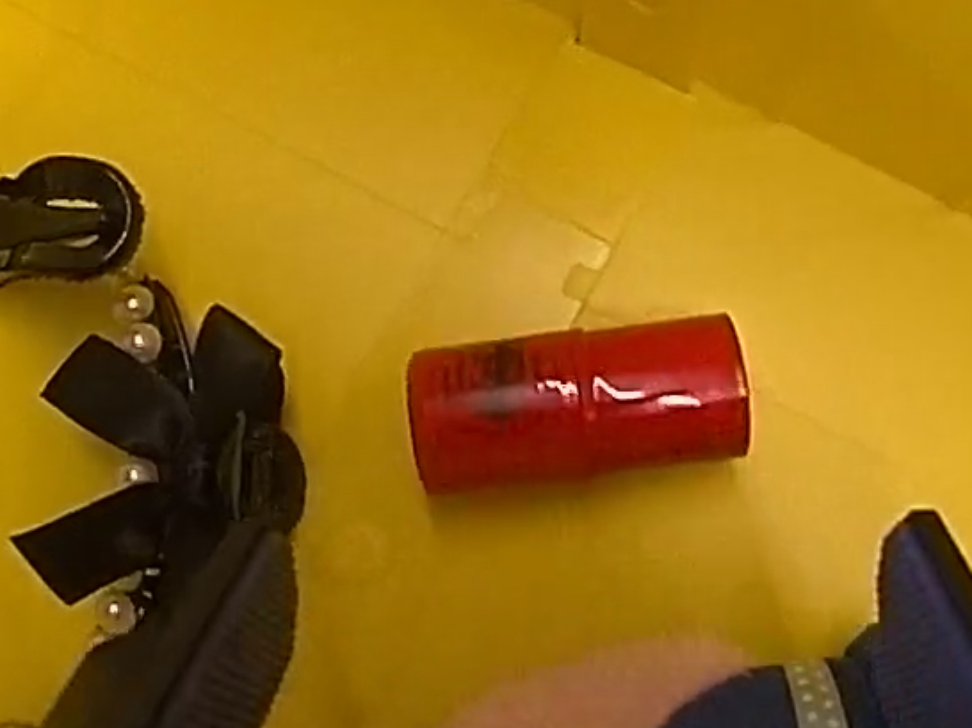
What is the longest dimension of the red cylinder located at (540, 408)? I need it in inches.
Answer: The true length of the red cylinder located at (540, 408), not its pixel size, is 2.1 inches.
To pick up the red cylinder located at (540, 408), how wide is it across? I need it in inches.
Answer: To grasp the red cylinder located at (540, 408), the gripper must open about 0.9 inches.
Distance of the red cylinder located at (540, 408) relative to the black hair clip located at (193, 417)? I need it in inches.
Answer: Taking depth into account, the black hair clip located at (193, 417) and the red cylinder located at (540, 408) are 2.2 inches apart.
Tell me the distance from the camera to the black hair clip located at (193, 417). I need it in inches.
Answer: The camera is separated from the black hair clip located at (193, 417) by 6.6 inches.
